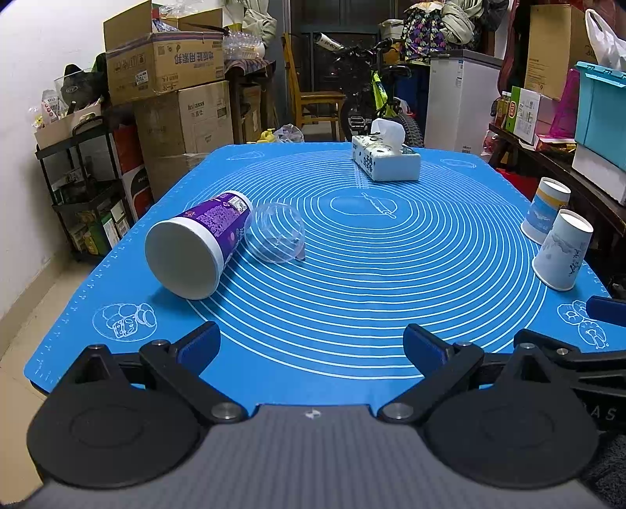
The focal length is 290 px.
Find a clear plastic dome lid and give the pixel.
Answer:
(278, 233)

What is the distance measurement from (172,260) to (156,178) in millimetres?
1017

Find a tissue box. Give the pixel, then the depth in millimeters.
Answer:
(385,161), 452 millimeters

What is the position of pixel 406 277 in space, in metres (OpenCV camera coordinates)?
(0.091, 0.021, 0.281)

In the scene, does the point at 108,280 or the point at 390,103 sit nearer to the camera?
the point at 108,280

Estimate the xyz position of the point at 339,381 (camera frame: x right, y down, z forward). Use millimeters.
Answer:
(18, 88, 194)

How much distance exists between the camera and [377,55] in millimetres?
1265

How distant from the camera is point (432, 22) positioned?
1428 mm

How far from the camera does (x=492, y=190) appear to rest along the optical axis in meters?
0.46

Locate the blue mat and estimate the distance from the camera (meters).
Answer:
(352, 305), 0.253 meters

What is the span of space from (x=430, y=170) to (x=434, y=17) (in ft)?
6.00

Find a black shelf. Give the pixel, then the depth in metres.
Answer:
(78, 188), 0.830 metres

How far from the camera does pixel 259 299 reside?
0.854 ft

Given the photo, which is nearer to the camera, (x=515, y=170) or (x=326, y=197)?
(x=326, y=197)

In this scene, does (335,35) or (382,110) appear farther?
(335,35)

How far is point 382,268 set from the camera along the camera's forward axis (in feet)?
0.96

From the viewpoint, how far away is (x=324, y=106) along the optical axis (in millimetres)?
2136

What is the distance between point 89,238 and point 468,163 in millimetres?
1329

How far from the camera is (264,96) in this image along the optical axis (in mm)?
1696

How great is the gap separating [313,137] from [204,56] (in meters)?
1.46

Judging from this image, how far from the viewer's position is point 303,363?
0.676 feet
